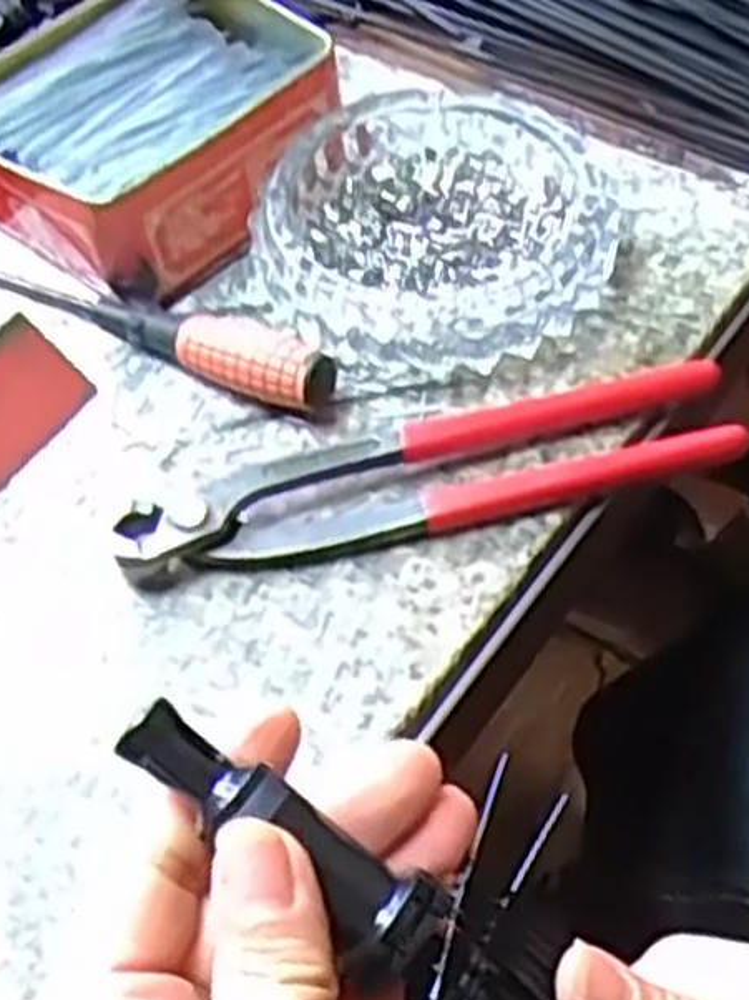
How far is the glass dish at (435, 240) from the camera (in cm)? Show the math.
Opposite edges: (251, 237), (621, 237)
Physical span ≈ 12.9 cm
Span in pixels = 621 − 251 = 370 px
Focal length ≈ 1250 px
Distance from the camera = focal length × physical span / span in pixels = 1250 × 12.9 / 370 = 43.6 cm
